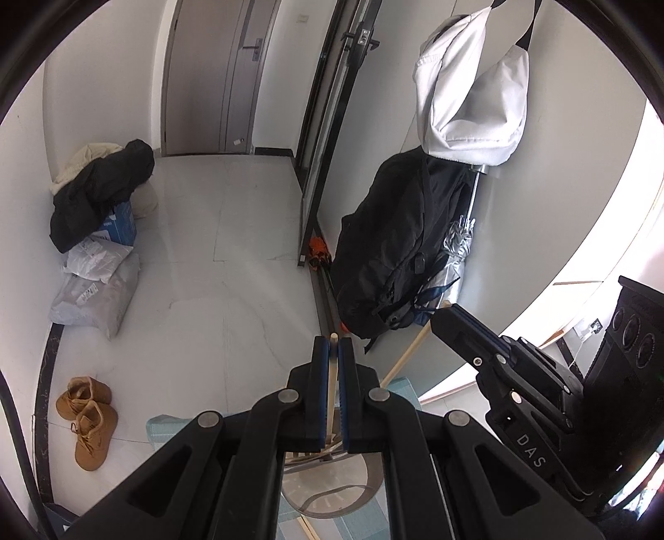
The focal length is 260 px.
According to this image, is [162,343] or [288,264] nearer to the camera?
[162,343]

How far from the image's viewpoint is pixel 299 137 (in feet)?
6.076

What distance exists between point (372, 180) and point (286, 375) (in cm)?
70.9

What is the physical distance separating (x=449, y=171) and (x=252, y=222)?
1.175 m

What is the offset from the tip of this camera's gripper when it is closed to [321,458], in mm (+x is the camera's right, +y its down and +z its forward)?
(-9, 132, 72)

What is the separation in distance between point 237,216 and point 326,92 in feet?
3.431

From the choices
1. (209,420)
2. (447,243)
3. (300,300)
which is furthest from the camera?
(300,300)

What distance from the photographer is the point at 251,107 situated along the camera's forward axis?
173.4cm

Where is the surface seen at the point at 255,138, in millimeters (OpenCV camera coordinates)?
(-681, -1307, 1977)

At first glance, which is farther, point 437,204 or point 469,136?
point 437,204

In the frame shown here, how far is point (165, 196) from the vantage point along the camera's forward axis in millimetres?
1357

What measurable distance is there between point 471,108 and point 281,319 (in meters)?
0.909

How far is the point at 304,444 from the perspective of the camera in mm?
67

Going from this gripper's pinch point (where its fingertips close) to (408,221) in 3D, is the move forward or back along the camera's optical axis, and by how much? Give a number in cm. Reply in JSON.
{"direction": "forward", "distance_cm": 27.1}

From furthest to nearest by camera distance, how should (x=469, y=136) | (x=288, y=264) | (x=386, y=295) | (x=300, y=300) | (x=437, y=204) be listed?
(x=288, y=264)
(x=300, y=300)
(x=386, y=295)
(x=437, y=204)
(x=469, y=136)

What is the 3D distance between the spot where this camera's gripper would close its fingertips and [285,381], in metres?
0.757

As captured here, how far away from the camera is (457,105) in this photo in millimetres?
278

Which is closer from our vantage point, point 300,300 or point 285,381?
point 285,381

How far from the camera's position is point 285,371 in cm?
83.7

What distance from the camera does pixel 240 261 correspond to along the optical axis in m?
1.132

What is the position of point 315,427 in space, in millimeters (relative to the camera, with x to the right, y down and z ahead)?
(-5, 45, 70)

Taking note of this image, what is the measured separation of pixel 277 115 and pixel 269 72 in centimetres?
42.1

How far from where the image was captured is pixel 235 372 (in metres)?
0.783

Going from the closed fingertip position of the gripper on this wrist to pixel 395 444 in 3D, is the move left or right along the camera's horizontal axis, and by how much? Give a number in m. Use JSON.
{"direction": "right", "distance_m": 0.018}

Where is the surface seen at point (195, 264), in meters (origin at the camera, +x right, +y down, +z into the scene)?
(-0.616, -0.084, 1.048)

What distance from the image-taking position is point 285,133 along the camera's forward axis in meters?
2.008

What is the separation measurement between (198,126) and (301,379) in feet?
7.980
